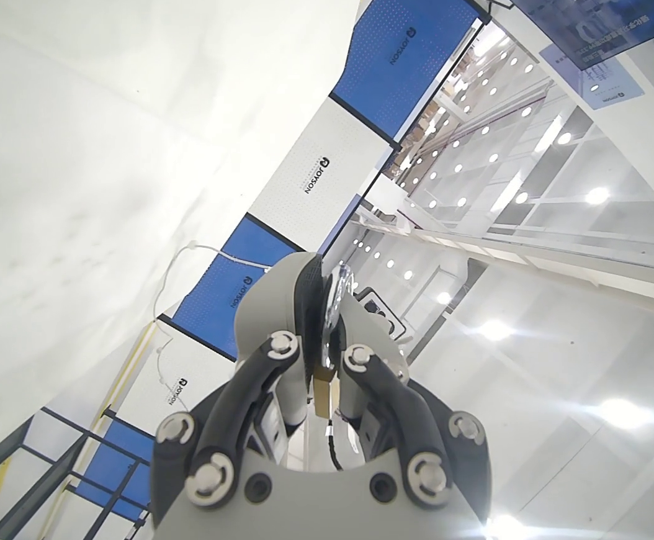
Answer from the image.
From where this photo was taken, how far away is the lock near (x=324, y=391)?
12.2 centimetres
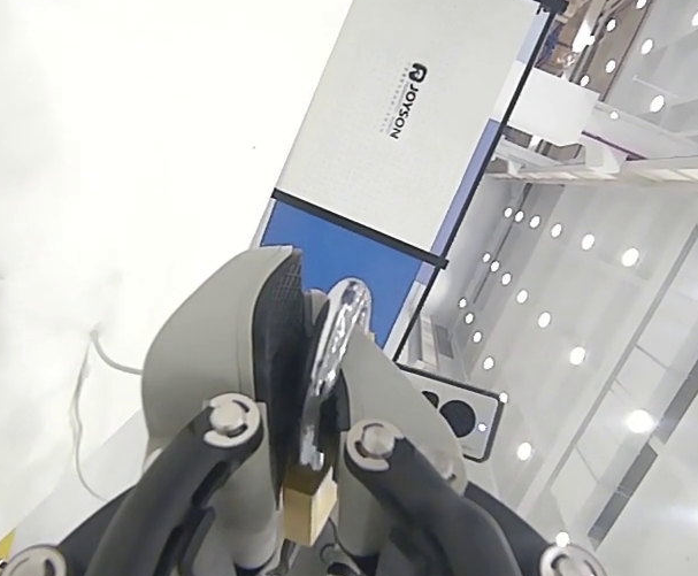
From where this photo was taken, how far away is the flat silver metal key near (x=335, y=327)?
11.8 centimetres
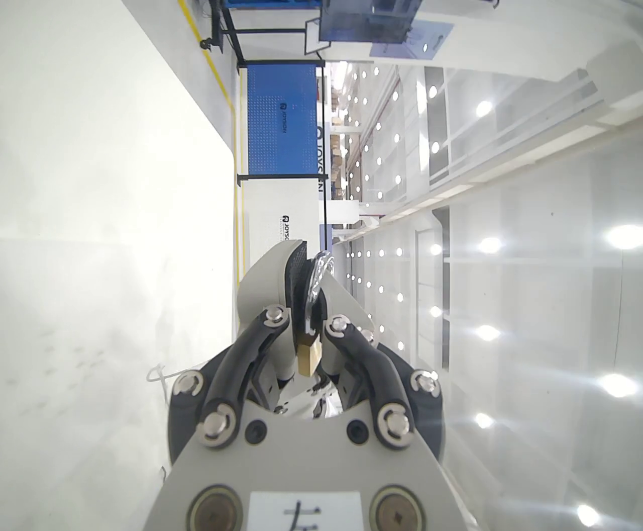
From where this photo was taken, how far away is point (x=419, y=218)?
592.4 centimetres
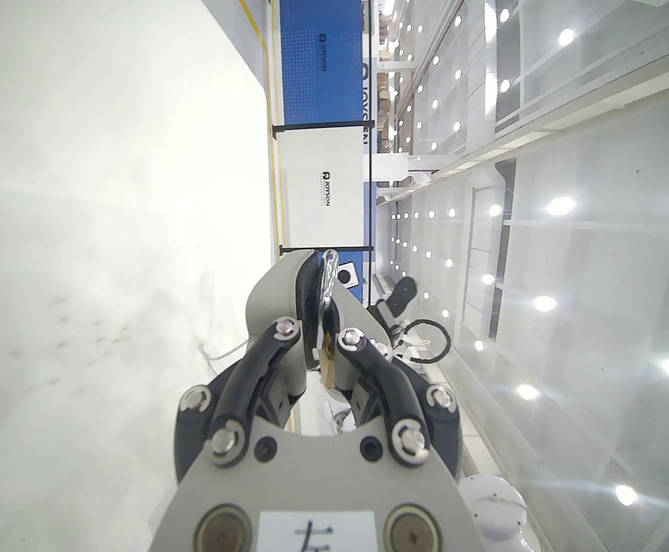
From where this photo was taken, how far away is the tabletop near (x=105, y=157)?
18.9 centimetres
